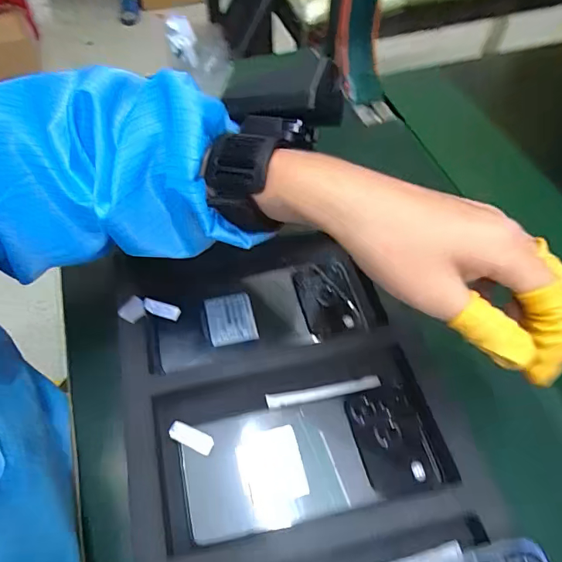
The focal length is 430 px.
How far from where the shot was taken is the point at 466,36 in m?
0.720

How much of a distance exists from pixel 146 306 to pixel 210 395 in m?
0.094

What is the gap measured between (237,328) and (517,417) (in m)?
0.203

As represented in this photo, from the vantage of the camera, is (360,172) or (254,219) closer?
(360,172)

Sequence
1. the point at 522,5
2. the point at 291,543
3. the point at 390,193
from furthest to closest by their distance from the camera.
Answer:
the point at 522,5
the point at 291,543
the point at 390,193

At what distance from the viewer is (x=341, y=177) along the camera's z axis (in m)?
0.217

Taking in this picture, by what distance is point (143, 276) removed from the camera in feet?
1.243

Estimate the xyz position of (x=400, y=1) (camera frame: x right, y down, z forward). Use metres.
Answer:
(0.160, -0.376, 0.635)

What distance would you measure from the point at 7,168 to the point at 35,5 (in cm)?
239.0

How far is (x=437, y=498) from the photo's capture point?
0.838 ft

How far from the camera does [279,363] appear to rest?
0.303m

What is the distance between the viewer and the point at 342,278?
0.360m

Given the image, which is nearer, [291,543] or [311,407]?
[291,543]

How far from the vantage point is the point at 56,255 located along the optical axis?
0.260 m

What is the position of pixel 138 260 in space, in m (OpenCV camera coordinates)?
(-0.128, -0.017, 0.379)

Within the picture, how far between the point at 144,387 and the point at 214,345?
6.1 centimetres

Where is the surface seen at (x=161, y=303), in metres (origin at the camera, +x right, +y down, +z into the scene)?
(-0.097, 0.020, 0.341)

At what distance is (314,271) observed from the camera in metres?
0.364

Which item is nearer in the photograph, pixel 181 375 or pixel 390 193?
pixel 390 193

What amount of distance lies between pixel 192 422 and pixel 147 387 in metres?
0.039

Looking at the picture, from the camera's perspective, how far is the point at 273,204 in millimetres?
226

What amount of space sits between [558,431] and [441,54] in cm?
63.0

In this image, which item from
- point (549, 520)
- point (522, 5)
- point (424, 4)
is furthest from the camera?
point (522, 5)
